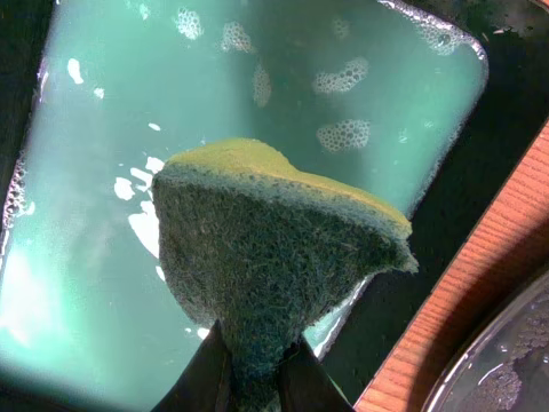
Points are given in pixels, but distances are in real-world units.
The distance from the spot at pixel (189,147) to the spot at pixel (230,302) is 102 mm.
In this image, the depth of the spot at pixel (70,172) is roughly 166 mm.
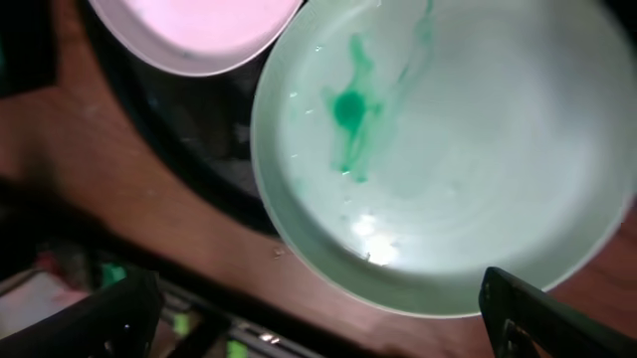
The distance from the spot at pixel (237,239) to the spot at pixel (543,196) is 219 mm.
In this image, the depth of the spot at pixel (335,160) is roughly 200 mm.
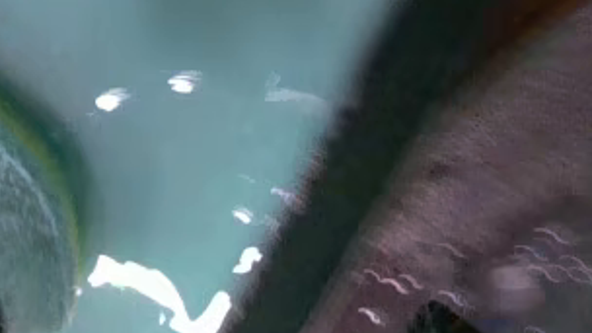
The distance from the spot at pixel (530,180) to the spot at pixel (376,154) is 49 mm.
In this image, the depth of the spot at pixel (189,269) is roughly 190 mm.
